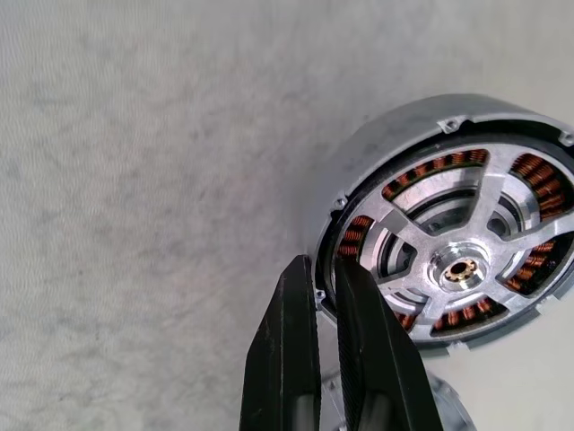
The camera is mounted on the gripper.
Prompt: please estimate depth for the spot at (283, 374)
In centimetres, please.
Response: 6

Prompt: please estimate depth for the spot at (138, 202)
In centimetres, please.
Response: 13

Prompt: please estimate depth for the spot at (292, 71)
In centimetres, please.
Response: 14

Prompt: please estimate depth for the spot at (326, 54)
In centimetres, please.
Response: 14

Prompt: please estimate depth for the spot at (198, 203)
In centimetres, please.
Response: 14

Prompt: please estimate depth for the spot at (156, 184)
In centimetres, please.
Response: 13

